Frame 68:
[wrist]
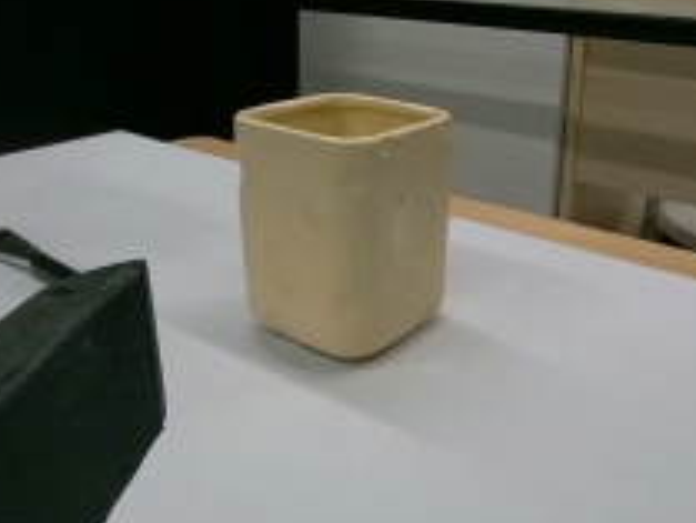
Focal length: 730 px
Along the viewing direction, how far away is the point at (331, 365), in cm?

The point at (331, 365) is at a depth of 34.5cm.

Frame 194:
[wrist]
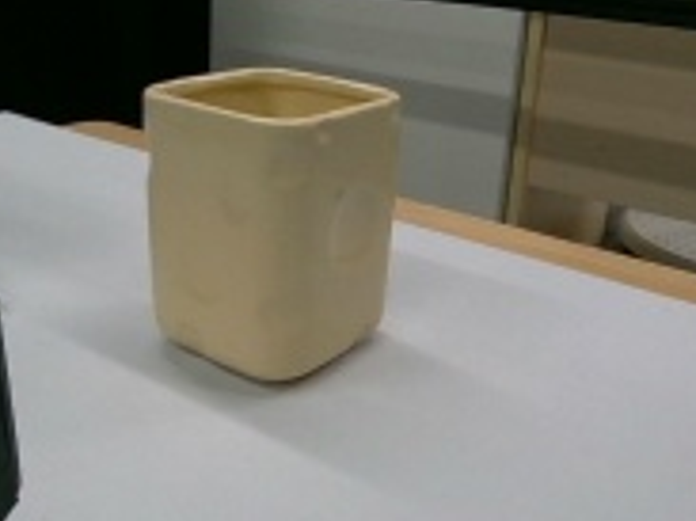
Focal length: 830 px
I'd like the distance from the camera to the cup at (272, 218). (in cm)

Seen from the camera, the cup at (272, 218) lies at a depth of 29.4cm.

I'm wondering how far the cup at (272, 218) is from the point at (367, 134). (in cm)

In the real scene, the point at (367, 134) and the cup at (272, 218) are separated by 5.1cm, point to point.

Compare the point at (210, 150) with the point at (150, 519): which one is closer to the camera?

Looking at the point at (210, 150) and the point at (150, 519), the camera sits closer to the point at (150, 519).

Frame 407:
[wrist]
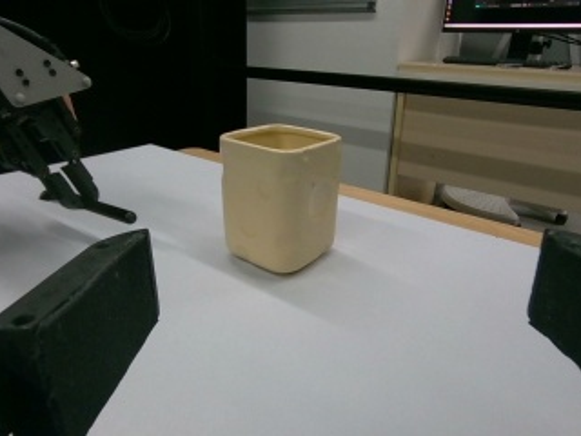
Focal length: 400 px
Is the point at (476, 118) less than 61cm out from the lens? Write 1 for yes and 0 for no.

0

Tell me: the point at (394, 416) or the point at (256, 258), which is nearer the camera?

Between the point at (394, 416) and the point at (256, 258), the one more in the foreground is the point at (394, 416).

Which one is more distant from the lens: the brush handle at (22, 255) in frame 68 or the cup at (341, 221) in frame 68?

From the camera's viewpoint, the farther of the brush handle at (22, 255) in frame 68 and the cup at (341, 221) in frame 68 is the brush handle.

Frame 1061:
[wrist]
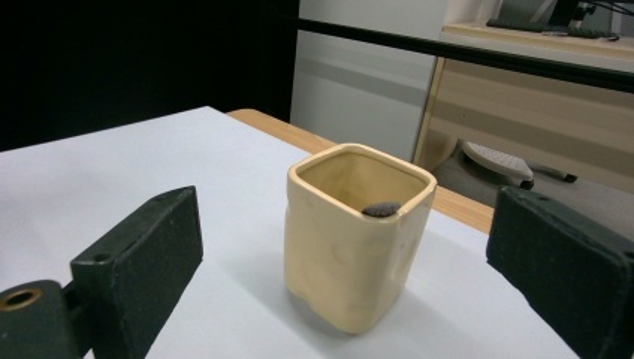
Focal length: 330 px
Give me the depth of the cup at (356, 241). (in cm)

From where the picture was taken, the cup at (356, 241) is about 18.3cm away.

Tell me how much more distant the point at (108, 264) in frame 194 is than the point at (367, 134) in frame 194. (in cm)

Along the optical axis, the point at (108, 264) in frame 194 lies beyond the point at (367, 134) in frame 194 by 12.2cm.

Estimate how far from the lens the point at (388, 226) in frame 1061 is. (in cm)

The z-distance from the camera to the point at (388, 226) in frame 1061 is 17.6cm.

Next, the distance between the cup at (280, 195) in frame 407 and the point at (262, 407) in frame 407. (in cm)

The straight-line distance between the cup at (280, 195) in frame 407 and the point at (262, 407) in frame 407 is 14.6cm.

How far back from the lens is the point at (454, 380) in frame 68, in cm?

The estimated depth of the point at (454, 380) in frame 68 from the camera is 32.7cm.

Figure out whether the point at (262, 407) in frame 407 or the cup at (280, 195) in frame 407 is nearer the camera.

Weighing the cup at (280, 195) in frame 407 against the point at (262, 407) in frame 407 for camera distance, the nearer is the point at (262, 407) in frame 407.

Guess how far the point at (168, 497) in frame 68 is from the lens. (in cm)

Looking through the camera, the point at (168, 497) in frame 68 is about 26.7cm away.

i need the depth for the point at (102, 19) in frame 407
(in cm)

The distance between the camera and the point at (102, 19) in frame 407 comes out to 139.6cm.

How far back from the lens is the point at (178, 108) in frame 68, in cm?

In camera coordinates, the point at (178, 108) in frame 68 has a depth of 177.2cm.

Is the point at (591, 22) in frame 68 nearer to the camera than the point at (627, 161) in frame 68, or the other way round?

Depth-wise, of the point at (627, 161) in frame 68 and the point at (591, 22) in frame 68, the nearer is the point at (591, 22) in frame 68.

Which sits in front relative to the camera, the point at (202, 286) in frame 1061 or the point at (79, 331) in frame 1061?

When the point at (202, 286) in frame 1061 and the point at (79, 331) in frame 1061 are compared by distance to the camera, the closer is the point at (79, 331) in frame 1061.

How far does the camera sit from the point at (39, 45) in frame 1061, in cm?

The z-distance from the camera to the point at (39, 45) in frame 1061 is 100.3cm.

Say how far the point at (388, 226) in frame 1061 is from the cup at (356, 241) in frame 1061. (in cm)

The estimated distance from the cup at (356, 241) in frame 1061 to the point at (388, 226) in frame 1061 is 2.0cm.

